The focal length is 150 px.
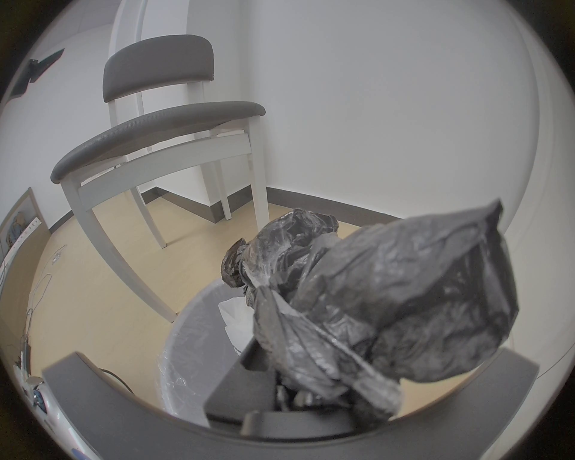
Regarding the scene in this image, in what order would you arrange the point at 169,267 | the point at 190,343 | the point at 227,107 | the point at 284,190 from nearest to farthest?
the point at 190,343 → the point at 227,107 → the point at 169,267 → the point at 284,190

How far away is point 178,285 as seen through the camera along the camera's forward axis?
42.5 centimetres

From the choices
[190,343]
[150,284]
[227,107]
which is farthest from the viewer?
[150,284]

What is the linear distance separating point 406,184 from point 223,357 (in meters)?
0.689

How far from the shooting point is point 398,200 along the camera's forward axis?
1.699 feet

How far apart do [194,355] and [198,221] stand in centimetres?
71.9

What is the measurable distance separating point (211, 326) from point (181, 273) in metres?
0.411

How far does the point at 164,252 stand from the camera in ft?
1.778

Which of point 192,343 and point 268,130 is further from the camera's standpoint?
point 268,130

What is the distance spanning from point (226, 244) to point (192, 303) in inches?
18.04

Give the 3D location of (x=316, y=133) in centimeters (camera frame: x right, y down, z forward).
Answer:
(11.2, -37.8, 54.3)

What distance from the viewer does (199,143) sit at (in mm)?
206

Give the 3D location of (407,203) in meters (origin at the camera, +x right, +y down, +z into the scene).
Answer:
(0.461, -0.105, 0.504)

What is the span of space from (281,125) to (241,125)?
0.427 m

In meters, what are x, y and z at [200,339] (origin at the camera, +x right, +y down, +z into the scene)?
(-0.100, 0.125, 0.140)

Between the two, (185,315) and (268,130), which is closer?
(185,315)

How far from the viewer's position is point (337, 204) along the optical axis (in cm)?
66.7

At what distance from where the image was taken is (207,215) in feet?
2.326

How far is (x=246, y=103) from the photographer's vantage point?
20.6 centimetres

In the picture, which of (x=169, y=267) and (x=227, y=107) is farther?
(x=169, y=267)

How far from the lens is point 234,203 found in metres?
0.783

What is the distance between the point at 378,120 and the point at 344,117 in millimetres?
119

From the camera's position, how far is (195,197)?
69.3 centimetres
